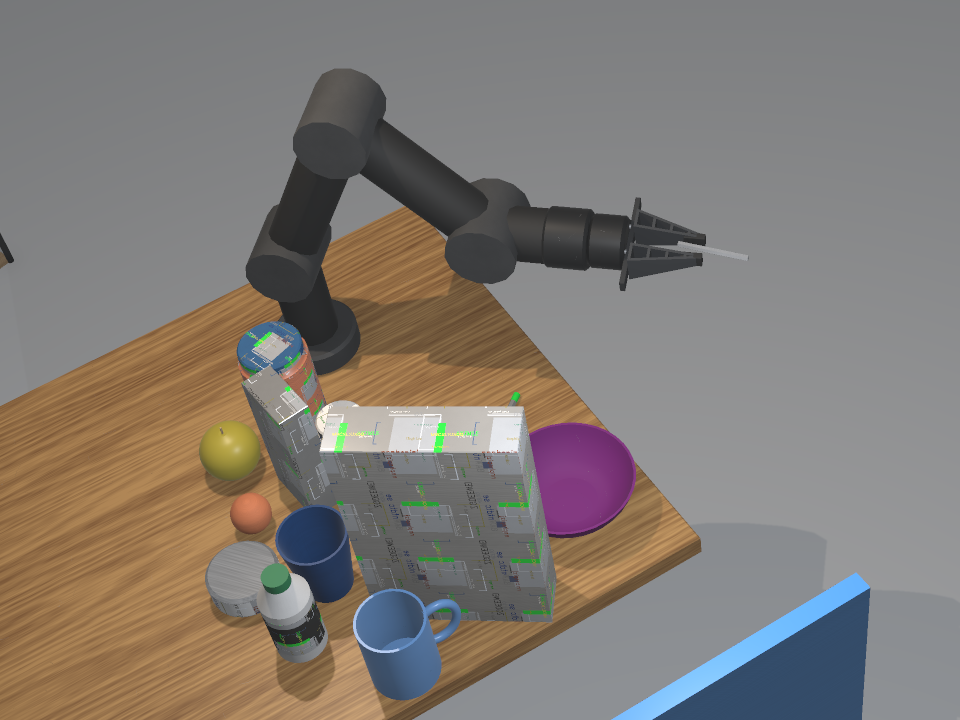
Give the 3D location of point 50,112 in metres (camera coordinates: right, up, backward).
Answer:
(-1.047, 0.604, -3.950)

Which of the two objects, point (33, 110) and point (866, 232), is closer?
point (866, 232)

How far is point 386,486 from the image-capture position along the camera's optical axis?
1597 millimetres

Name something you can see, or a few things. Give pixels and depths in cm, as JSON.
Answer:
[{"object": "mug", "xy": [395, 629], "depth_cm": 174.8}]

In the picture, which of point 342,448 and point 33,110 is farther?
point 33,110

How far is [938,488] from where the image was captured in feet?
9.38

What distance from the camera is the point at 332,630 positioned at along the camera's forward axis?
1787 millimetres

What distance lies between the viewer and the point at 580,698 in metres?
2.69

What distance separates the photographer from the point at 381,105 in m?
1.77

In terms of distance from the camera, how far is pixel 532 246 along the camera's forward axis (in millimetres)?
1815

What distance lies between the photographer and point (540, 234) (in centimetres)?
180.9

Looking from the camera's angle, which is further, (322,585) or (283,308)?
(283,308)

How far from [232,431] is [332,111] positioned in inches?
16.54

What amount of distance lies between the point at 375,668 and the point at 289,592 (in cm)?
12.0

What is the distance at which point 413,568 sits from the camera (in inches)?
67.07

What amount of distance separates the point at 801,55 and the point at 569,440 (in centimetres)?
207.1

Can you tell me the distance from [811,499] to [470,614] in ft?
4.18

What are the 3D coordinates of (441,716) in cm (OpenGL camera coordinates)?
(-6.4, -59.5, -270.2)
